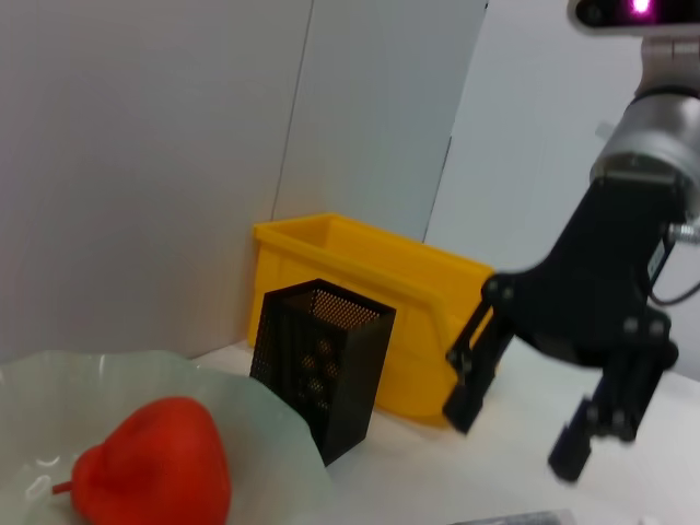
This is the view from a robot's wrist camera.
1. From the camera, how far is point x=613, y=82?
85.1 cm
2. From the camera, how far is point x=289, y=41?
55.8 cm
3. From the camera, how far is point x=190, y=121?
48.8 cm
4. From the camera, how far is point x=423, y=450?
52.6 cm
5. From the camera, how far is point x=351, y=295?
51.0 cm
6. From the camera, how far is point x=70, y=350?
46.3 cm
